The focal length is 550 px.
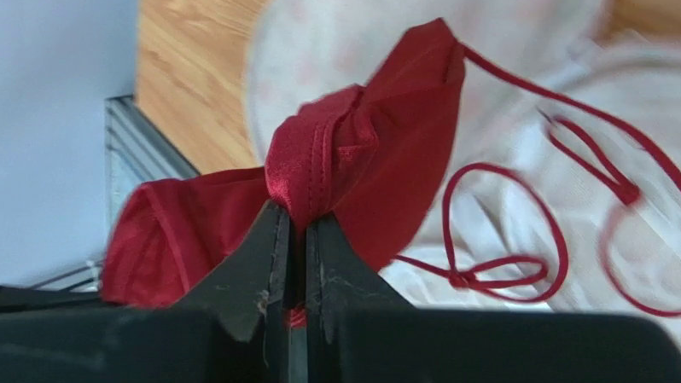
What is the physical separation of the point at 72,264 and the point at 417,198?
0.825 meters

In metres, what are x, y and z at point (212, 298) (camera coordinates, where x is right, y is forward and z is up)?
(-0.019, 0.081, -0.015)

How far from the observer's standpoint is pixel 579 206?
0.279 metres

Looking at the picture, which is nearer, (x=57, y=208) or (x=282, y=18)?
(x=282, y=18)

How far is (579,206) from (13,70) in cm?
61.0

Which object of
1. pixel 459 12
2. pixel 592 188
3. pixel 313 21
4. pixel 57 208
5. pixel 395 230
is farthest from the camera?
pixel 57 208

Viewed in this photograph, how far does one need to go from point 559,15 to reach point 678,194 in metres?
0.096

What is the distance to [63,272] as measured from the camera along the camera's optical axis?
0.844 meters

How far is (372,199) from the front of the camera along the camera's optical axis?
14.5 cm

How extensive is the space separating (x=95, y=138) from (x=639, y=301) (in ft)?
2.230

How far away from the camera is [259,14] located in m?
0.432

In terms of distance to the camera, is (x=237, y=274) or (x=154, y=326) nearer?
(x=154, y=326)

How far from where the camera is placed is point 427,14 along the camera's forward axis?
319 mm

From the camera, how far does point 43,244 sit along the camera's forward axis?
787mm

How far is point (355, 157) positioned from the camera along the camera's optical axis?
0.436ft

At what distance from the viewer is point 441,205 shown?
0.334 meters

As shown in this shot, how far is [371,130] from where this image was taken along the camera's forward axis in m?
0.138

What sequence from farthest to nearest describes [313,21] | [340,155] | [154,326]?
[313,21]
[340,155]
[154,326]

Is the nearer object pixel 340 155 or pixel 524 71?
pixel 340 155

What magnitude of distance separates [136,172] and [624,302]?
1.919ft

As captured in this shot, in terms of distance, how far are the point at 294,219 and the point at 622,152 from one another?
19.2 centimetres

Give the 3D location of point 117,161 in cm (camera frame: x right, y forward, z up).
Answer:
(-30.7, 73.7, 4.1)

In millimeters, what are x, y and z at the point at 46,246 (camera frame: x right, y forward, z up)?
(-435, 794, -81)
